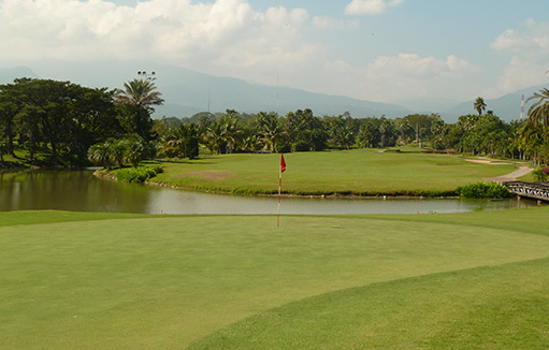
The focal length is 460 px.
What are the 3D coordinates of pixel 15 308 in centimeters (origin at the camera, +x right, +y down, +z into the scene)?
(-473, 244, 865)

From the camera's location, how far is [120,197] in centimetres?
5108

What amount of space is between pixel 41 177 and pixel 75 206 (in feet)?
111

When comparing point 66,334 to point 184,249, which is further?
point 184,249

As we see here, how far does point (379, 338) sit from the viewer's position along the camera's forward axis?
23.7ft

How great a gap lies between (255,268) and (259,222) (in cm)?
949

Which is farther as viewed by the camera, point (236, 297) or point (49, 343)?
point (236, 297)

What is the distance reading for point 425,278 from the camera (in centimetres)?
1087

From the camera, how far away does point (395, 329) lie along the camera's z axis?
7.61 metres

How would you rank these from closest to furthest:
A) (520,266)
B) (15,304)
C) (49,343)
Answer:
(49,343) → (15,304) → (520,266)

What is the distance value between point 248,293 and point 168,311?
180cm

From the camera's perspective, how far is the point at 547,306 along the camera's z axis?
28.1 feet

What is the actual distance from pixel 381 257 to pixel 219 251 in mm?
4810

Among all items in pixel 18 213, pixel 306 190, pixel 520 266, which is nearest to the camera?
pixel 520 266

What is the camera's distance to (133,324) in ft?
26.2

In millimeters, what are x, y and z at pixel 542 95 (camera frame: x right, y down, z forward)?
(42502, -12701, 72323)

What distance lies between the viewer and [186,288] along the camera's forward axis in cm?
1015

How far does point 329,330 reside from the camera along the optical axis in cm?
767

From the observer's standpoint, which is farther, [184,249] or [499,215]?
[499,215]

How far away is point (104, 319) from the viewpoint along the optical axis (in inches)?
322

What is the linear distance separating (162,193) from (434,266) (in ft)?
151

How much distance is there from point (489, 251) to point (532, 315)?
6949 mm

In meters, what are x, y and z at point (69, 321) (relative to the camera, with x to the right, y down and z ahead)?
(-3.50, 2.51, 8.07)
